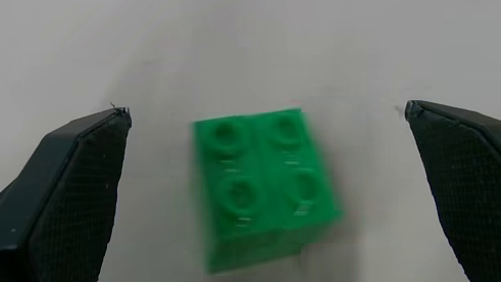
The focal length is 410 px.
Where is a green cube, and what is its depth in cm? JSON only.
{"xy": [260, 185], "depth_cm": 10.2}
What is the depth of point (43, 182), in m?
0.063
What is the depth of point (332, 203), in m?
0.102
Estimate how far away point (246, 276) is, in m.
0.114
